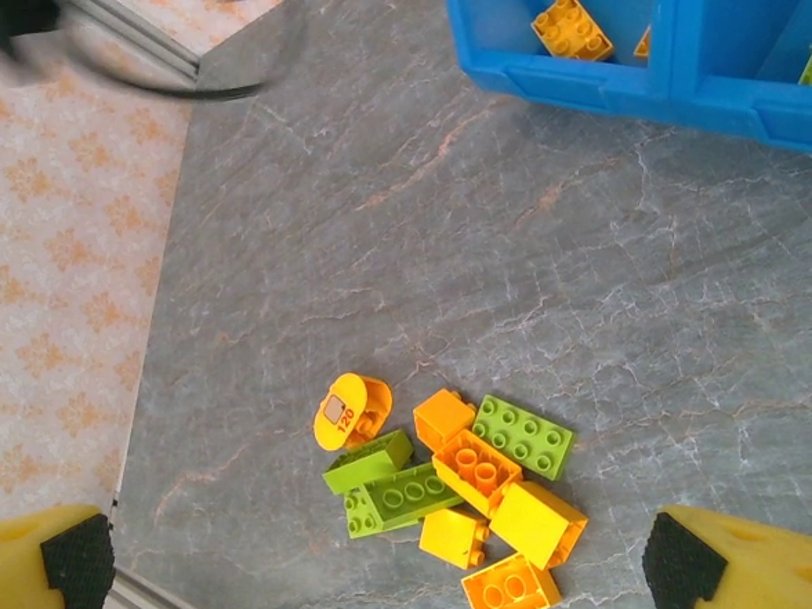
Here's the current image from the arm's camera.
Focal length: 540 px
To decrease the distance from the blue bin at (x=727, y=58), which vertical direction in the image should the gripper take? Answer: up
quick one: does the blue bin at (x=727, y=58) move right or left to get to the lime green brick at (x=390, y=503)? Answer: left
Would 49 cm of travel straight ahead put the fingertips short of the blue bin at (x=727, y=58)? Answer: no
